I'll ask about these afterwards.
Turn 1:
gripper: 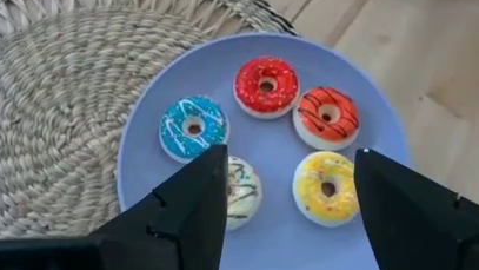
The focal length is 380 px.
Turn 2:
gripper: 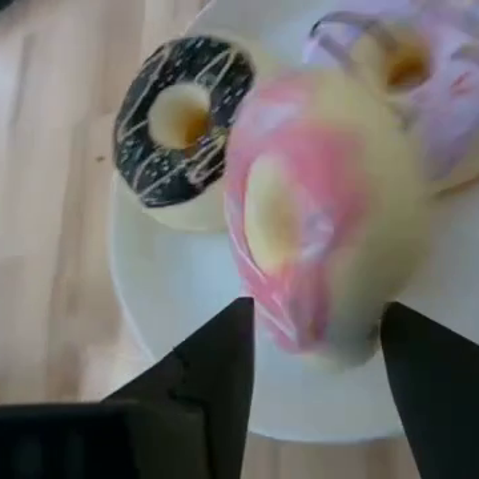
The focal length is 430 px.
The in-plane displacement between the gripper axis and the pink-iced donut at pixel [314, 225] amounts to 0.4 cm left and 2.8 cm up.
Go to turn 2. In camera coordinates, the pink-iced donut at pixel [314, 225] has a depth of 9.3 cm.
